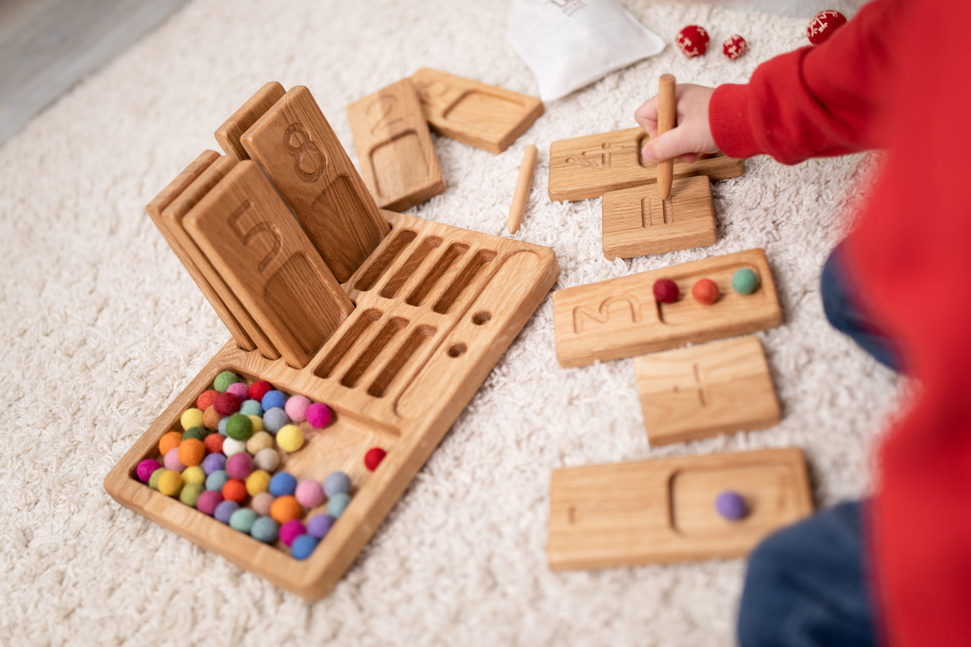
**How wide should I open the fingers to get around the wooden stylus pen at pixel <664, 127> in centimeters? Roughly is fine. Return JSON.**
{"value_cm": 1}

**Need the wooden stylus pen at pixel <664, 127>'s length. (in centimeters) Roughly is fine. Return JSON.**
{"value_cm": 9}

**Let me know the depth of the wooden stylus pen at pixel <664, 127>. (in centimeters) Roughly is fine. Return JSON.**
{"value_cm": 72}

